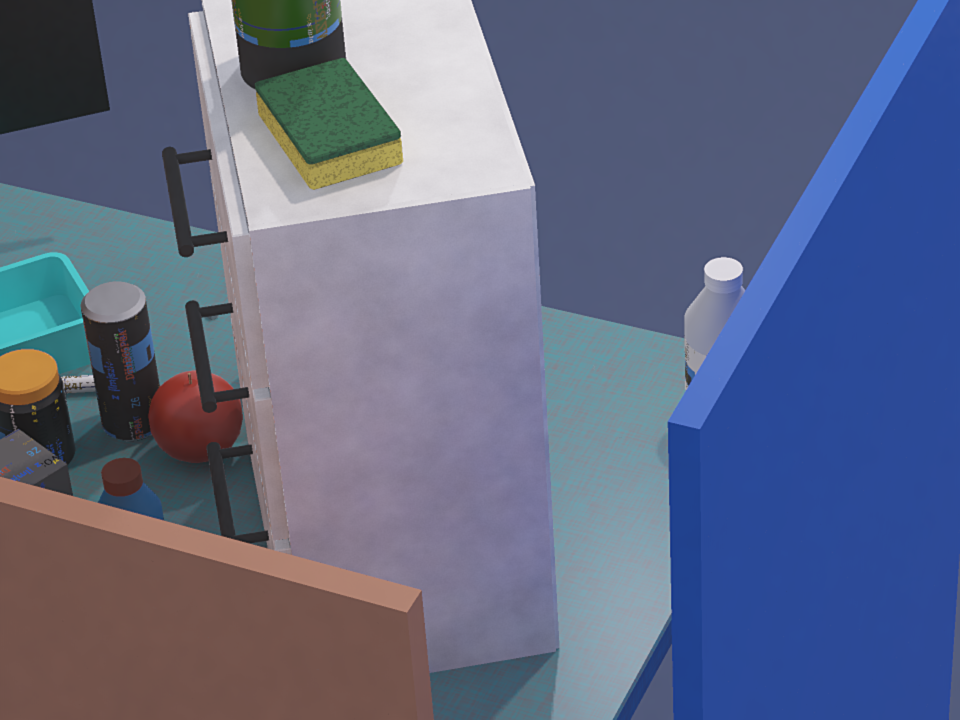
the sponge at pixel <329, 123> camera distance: 1.94 m.
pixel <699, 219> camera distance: 3.99 m.
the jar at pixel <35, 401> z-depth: 2.32 m.
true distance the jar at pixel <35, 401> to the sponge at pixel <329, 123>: 0.50 m.
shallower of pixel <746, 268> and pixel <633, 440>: Pixel <633, 440>.
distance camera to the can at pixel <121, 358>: 2.35 m.
